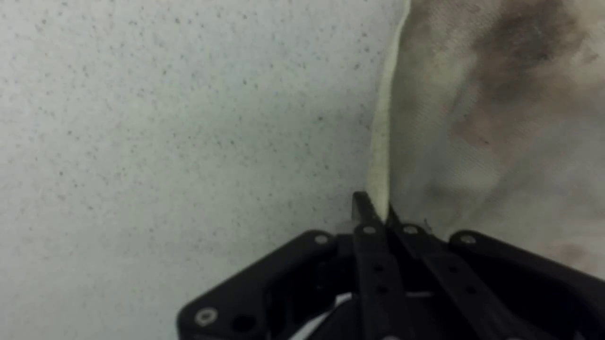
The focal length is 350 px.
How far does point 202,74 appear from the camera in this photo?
19.5 cm

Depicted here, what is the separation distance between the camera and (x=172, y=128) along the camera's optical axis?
209 mm

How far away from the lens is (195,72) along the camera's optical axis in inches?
7.64

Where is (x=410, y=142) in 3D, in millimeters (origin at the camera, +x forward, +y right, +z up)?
(223, 69, 18)

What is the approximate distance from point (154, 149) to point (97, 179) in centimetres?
4.4

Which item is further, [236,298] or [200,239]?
[200,239]

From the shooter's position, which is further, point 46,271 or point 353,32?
point 46,271

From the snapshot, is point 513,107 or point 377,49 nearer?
point 377,49

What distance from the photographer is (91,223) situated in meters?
0.239

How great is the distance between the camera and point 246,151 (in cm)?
22.0

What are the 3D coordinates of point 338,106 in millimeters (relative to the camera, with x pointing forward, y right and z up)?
(209, 21, 39)

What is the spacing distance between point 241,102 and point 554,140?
0.199 m

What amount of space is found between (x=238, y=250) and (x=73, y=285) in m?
0.131

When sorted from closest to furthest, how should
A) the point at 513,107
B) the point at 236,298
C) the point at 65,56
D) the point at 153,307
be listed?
1. the point at 236,298
2. the point at 65,56
3. the point at 513,107
4. the point at 153,307

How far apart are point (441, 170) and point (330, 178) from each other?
7.5 cm

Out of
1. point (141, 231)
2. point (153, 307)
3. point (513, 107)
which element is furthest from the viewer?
point (153, 307)

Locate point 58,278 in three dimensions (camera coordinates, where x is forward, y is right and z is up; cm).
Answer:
(26.1, -18.4, -8.1)

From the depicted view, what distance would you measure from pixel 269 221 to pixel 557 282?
0.178 m

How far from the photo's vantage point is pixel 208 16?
0.181 m

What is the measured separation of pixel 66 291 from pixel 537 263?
0.308 meters

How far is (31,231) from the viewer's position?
0.781 ft

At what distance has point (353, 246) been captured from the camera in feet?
0.392

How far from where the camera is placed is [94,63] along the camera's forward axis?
18.8 cm
